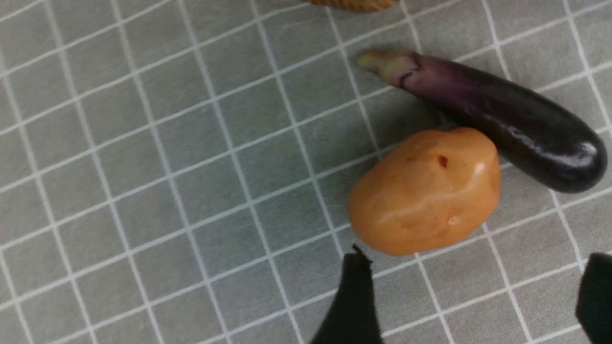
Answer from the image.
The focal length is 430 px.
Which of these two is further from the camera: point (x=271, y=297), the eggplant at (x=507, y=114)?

It would be point (x=271, y=297).

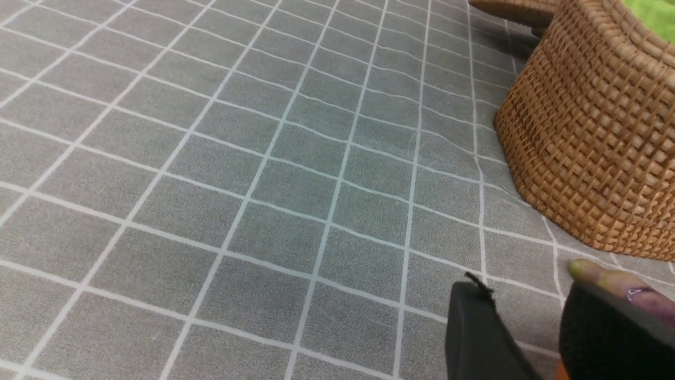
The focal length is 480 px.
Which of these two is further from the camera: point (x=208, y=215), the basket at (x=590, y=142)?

It would be the basket at (x=590, y=142).

